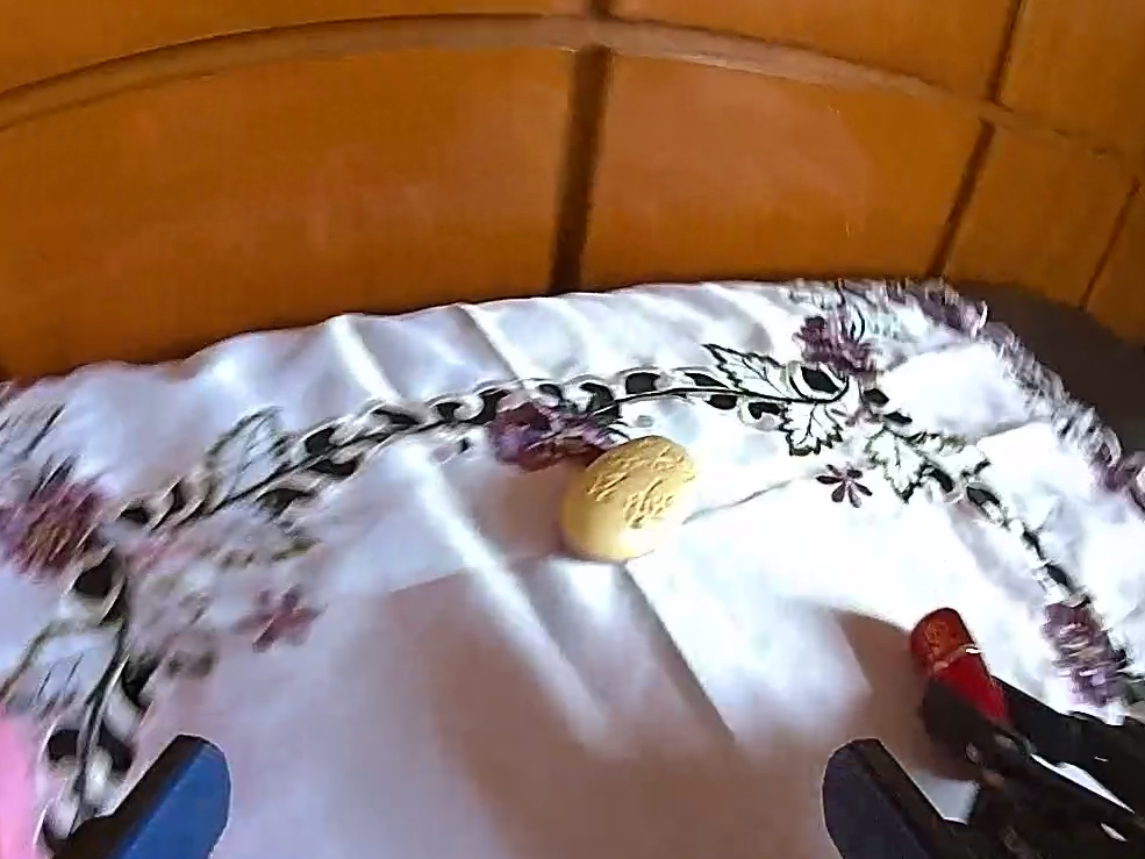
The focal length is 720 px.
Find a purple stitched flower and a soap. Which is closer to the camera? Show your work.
Purple stitched flower: at (532, 436), depth ≈ 32.1 cm
Soap: at (630, 499), depth ≈ 27.0 cm
Depths: 27.0 < 32.1
Answer: soap
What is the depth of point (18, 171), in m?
0.272
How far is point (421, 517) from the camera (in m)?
0.284
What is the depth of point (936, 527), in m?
0.315
